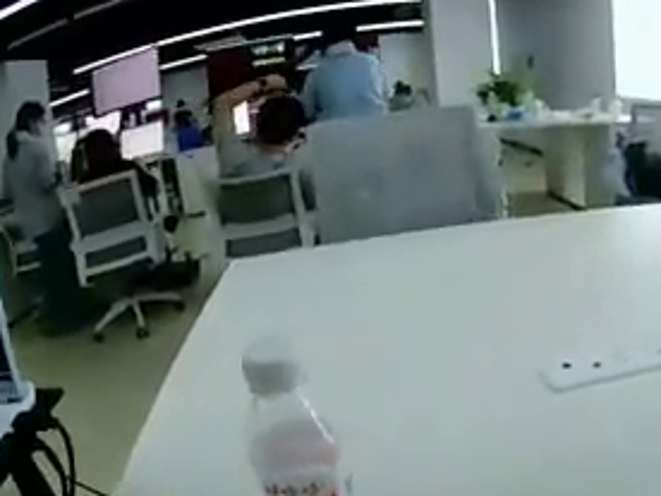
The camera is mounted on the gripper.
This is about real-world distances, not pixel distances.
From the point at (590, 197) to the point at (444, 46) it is 276 centimeters.
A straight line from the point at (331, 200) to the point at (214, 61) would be 244 centimeters long.
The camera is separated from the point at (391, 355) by 58 centimeters.
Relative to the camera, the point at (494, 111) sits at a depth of 337 centimeters.
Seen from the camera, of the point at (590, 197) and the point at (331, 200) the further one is the point at (590, 197).
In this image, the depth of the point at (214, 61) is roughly 326 centimeters.
